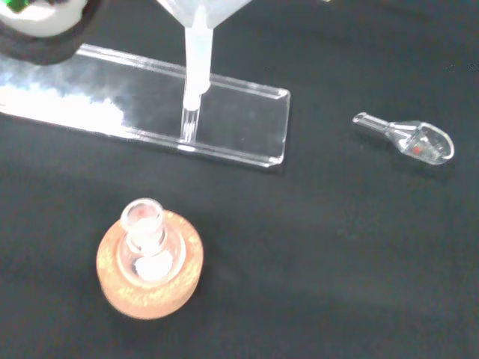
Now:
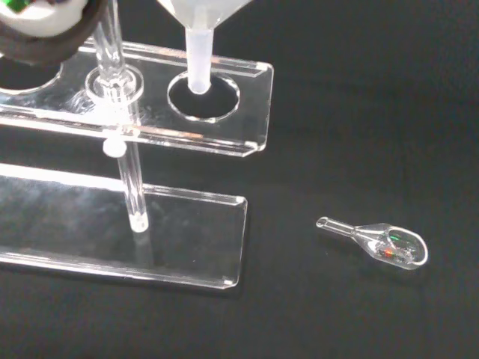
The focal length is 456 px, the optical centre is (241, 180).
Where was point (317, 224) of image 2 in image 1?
[354, 119]
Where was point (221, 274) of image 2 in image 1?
[266, 154]
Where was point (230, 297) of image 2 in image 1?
[273, 173]
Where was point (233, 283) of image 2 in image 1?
[278, 161]
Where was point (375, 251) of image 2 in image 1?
[405, 148]
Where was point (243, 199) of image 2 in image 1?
[286, 92]
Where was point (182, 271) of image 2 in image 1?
[230, 148]
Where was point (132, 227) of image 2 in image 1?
[184, 106]
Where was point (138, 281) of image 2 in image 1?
[190, 153]
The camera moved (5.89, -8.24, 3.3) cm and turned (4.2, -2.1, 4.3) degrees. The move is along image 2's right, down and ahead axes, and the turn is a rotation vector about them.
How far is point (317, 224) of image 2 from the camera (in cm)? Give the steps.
Match in image 1: (354, 119)
Lens distortion: small
With the camera's turn undone = (354, 119) rotated by (-4.2, 2.1, -4.3) degrees = (367, 143)
Shift in y = 143 - 224 = -81 px
Pixels from centre = 143 - 180 = -37 px
Depth = (focal length · move down - pixels from centre · move ahead) / shift = (456 · (-8.24) - (-37) · 3.3) / (-81) = (-3757.44 - (-122.1)) / (-81) = -3635.34 / (-81) = 44.9 cm
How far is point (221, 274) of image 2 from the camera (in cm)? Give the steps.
Match in image 1: (266, 154)
Lens distortion: small
With the camera's turn undone = (266, 154) rotated by (-4.2, 2.1, -4.3) degrees = (282, 185)
Shift in y = 185 - 274 = -89 px
Pixels from centre = 185 - 180 = 5 px
Depth = (focal length · move down - pixels from centre · move ahead) / shift = (456 · (-8.24) - 5 · 3.3) / (-89) = (-3757.44 - 16.5) / (-89) = -3773.94 / (-89) = 42.4 cm
